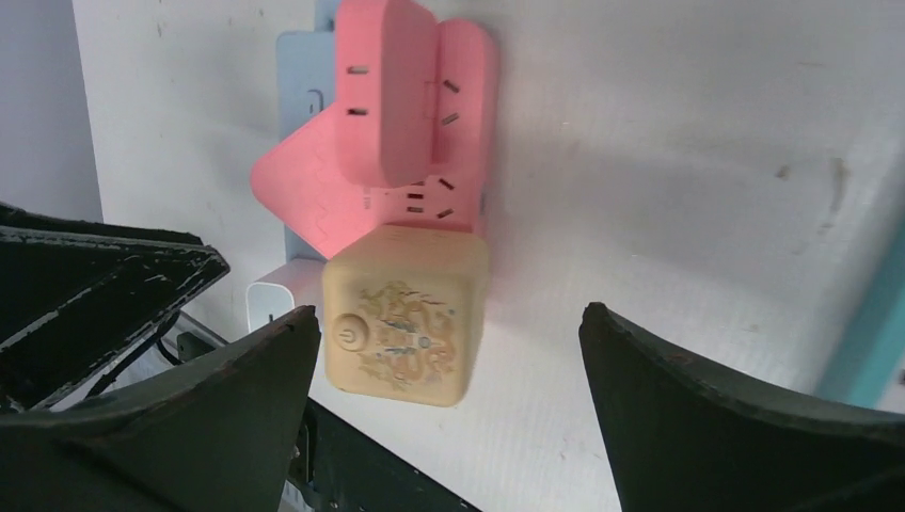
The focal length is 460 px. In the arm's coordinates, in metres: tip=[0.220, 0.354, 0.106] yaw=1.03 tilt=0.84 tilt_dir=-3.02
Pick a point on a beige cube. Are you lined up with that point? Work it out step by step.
Beige cube: at (406, 315)
Spot straight below the gripper: (474, 301)
Offset right in the picture ~ -0.022 m
Offset up in the picture ~ -0.006 m
Picture right, in the arm's axes = (cos(yaw), sin(yaw)) = (cos(1.03), sin(1.03)) = (0.515, 0.857)
Picture up, in the arm's axes = (-sin(yaw), cos(yaw)) = (-0.857, 0.515)
Move = offset right * picture right + offset up * picture up = -0.022 * (0.515, 0.857) + (-0.006) * (-0.857, 0.515) = (-0.006, -0.022) m
New position = tip + move = (0.220, 0.354) + (-0.006, -0.022) = (0.214, 0.332) m
Length of the move = sqrt((-0.006)**2 + (-0.022)**2) = 0.023 m
Lined up (within 0.02 m)? 0.023 >= 0.02, so no
